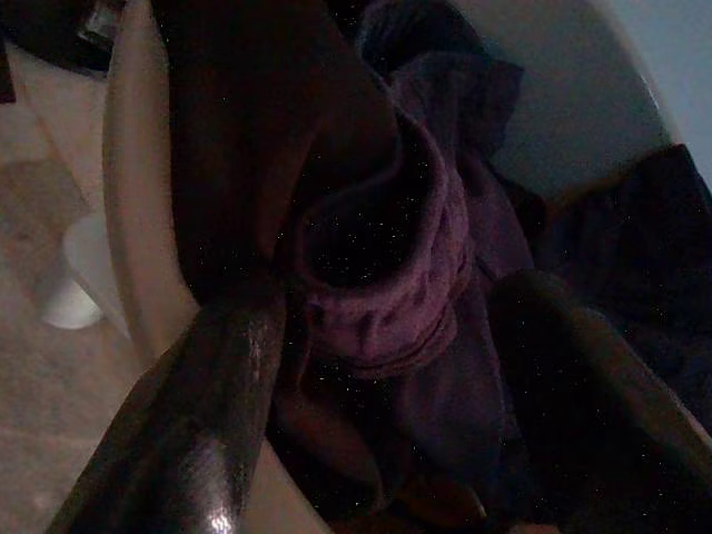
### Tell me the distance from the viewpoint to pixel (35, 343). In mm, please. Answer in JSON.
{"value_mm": 567}

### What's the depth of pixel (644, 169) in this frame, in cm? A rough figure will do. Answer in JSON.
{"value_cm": 28}

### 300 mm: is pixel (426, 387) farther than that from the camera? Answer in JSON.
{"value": false}

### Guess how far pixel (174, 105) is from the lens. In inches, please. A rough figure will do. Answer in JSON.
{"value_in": 4}

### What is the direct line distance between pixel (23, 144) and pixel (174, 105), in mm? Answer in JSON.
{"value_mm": 674}

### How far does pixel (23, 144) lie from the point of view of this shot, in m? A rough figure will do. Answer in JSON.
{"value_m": 0.62}

